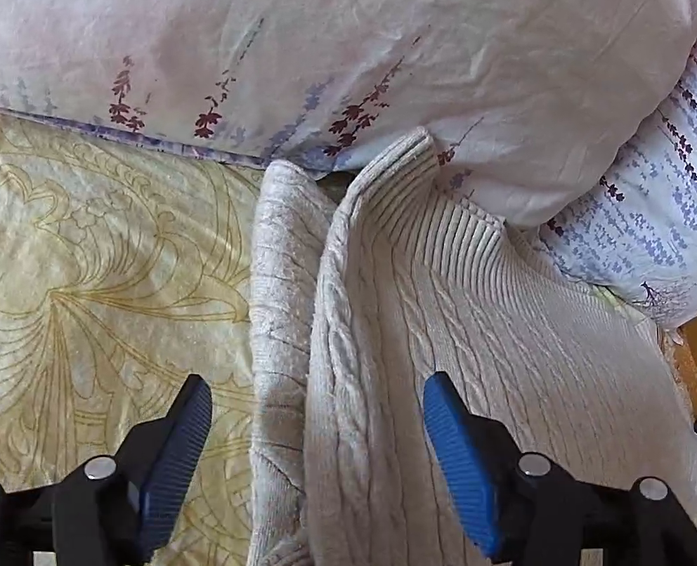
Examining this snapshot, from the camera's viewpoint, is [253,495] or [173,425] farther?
[253,495]

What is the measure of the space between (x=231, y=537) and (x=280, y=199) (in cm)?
13.6

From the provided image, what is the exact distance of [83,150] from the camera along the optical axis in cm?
16.8

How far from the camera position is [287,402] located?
14.2cm

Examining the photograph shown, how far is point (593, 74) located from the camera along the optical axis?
18.7cm

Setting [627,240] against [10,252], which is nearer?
[10,252]

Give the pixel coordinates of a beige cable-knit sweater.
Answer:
(464,366)

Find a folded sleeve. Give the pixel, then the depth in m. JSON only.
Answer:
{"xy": [281, 352], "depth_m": 0.151}

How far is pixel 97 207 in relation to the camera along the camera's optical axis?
6.07 inches

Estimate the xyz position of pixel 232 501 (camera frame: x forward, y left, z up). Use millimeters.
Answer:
(123, 37, -71)

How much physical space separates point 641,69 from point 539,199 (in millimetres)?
116

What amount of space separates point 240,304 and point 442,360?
0.096 m

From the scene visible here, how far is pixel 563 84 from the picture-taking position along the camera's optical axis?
188 millimetres

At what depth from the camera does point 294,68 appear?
15.3 centimetres

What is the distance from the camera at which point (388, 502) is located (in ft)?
0.429

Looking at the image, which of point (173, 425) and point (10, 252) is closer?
point (173, 425)

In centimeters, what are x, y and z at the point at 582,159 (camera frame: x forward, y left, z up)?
(25.7, -16.2, 8.3)

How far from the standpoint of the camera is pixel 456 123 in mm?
197

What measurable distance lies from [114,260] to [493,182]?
0.209 m
